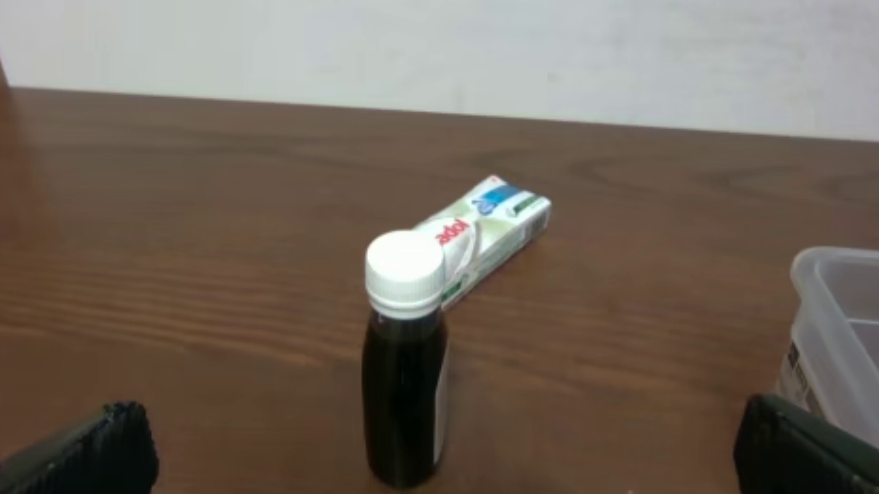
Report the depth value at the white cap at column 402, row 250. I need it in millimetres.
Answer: About 232 mm
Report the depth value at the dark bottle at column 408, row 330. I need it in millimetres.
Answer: About 234 mm
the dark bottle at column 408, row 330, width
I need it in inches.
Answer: About 1.3 in
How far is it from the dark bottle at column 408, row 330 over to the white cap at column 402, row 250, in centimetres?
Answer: About 3.0 cm
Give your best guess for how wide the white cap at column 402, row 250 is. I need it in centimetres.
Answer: About 2.9 cm
